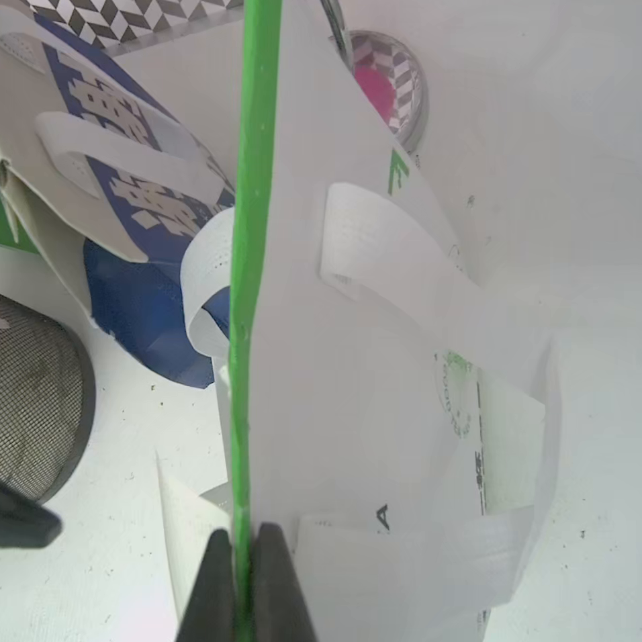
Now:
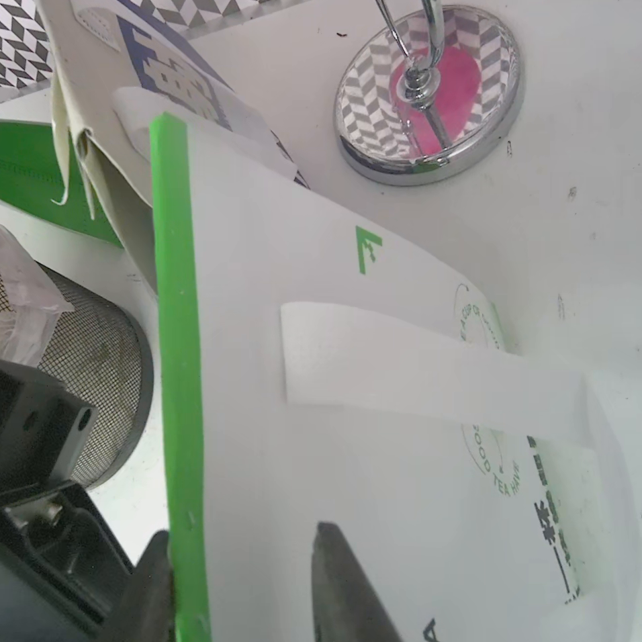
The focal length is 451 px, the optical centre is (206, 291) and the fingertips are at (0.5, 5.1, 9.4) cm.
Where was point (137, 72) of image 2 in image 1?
[62, 93]
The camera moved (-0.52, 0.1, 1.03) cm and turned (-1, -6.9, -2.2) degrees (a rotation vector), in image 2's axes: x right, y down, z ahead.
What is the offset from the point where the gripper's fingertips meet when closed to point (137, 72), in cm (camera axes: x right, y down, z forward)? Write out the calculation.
In image 1: (62, 93)
Lens distortion: small
Corrected for the turn = (62, 93) rotated by (1, 6.9, 2.2) degrees = (127, 85)
Shift in y = 85 - 72 = 13 px
Pixels from centre = 85 - 291 = -206 px
Depth = (focal length × move down - pixels from centre × move ahead) / shift = (451 × 0.1 - (-206) × 1.03) / 13 = (45.1 - (-212.18)) / 13 = 257.28 / 13 = 19.8 cm
Right of the camera ≈ -3.0 cm
Down from the camera ≈ -9.0 cm
Offset = (right, down, depth) - fingertips = (-3.0, -9.0, 19.8) - (0.5, 5.1, 9.4) = (-3.5, -14.1, 10.4) cm
Between the fingers? no
